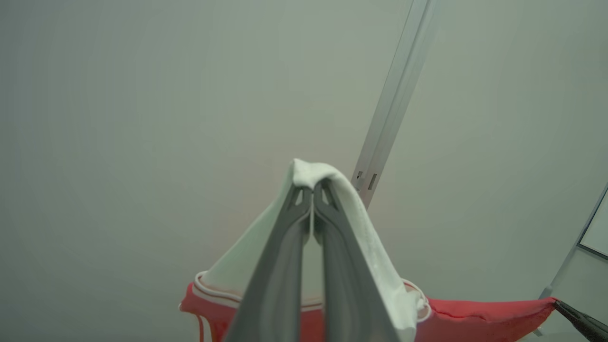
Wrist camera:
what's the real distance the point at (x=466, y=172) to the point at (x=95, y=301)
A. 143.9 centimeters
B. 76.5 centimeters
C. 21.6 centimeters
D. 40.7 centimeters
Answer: B.
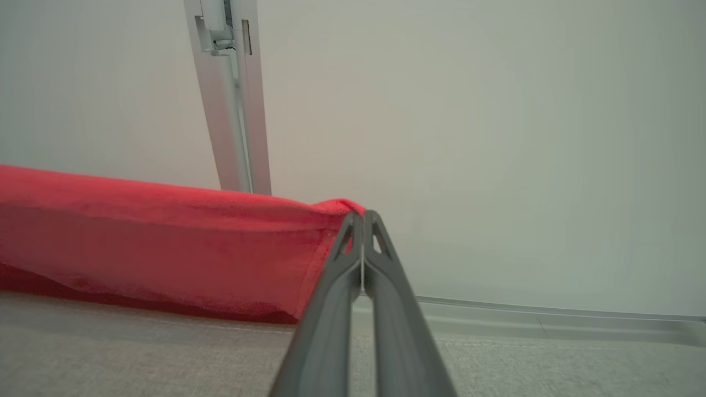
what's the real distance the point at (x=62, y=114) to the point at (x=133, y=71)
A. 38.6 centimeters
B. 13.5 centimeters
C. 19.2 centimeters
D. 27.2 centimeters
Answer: B.
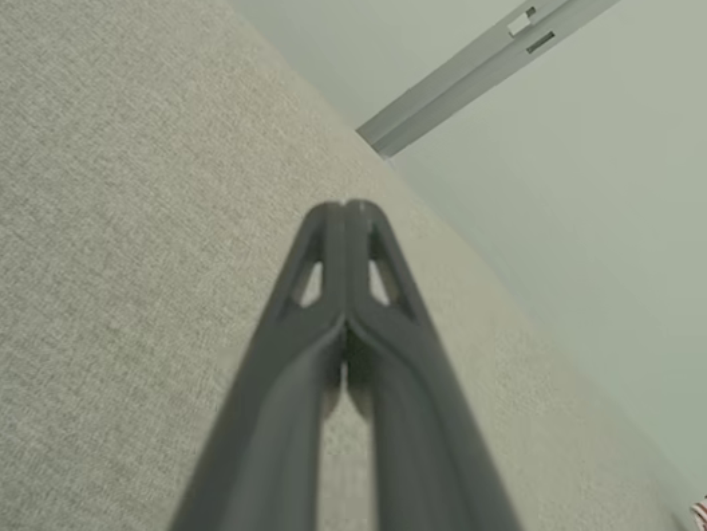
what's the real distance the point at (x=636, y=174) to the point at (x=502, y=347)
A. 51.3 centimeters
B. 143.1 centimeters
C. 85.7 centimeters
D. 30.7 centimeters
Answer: A.
